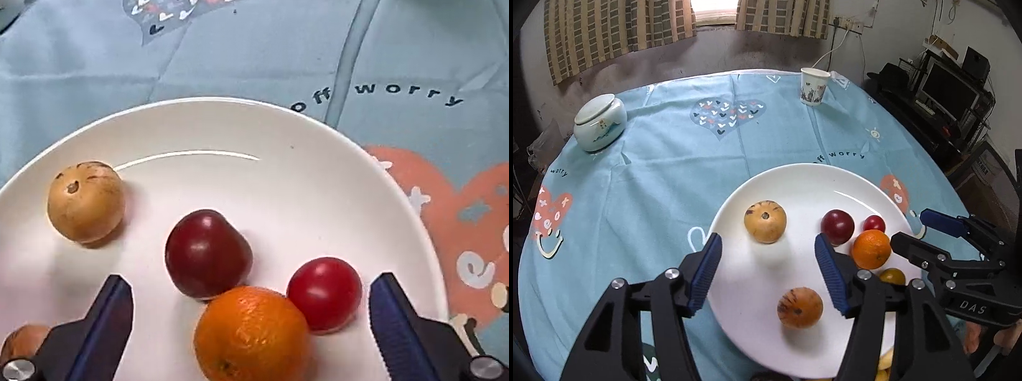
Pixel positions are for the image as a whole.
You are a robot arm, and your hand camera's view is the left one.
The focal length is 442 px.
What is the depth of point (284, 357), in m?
0.151
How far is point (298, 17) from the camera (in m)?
0.356
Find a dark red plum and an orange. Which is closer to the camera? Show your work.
Dark red plum: pixel (206, 253), depth ~ 18.6 cm
Orange: pixel (251, 341), depth ~ 15.0 cm
Compare the depths: 15.0 < 18.6
Closer: orange
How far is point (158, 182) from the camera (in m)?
0.255
